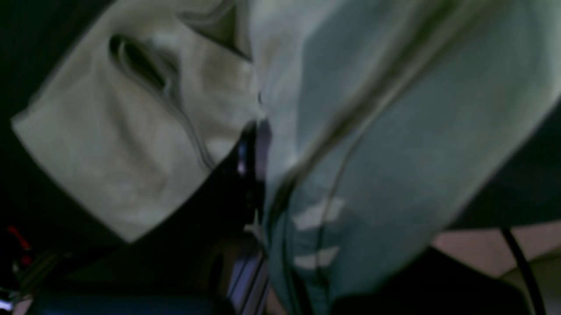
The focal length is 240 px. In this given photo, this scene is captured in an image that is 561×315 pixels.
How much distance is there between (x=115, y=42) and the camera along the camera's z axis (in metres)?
0.16

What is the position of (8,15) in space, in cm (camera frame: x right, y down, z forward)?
(-22.1, -11.5, 18.8)

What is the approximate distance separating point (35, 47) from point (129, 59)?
0.11m

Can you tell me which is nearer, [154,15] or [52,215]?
[154,15]

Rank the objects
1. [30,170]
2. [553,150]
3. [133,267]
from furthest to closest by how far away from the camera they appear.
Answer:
[30,170] > [553,150] > [133,267]

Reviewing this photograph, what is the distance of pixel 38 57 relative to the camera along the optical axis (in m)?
0.20

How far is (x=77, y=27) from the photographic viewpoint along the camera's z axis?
0.574 ft

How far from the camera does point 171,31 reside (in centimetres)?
15.1

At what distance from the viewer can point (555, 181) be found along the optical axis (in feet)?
0.48

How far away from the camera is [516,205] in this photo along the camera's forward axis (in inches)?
6.38

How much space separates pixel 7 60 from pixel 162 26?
0.18m

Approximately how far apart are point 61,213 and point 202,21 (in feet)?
1.17

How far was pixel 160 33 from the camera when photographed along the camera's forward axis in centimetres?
15.3

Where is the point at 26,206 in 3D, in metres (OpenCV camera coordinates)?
(-0.377, 0.072, 0.349)

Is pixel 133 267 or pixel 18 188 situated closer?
pixel 133 267

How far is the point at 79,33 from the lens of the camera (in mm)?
175

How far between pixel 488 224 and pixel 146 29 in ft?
0.90

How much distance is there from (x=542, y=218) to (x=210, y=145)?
0.24 m

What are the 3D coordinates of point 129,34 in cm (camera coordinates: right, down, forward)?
(-10.1, -8.2, 15.8)

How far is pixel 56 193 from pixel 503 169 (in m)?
0.46

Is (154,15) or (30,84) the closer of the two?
(154,15)

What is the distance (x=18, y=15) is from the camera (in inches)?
7.30

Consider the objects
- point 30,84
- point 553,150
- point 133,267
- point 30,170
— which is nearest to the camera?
point 133,267
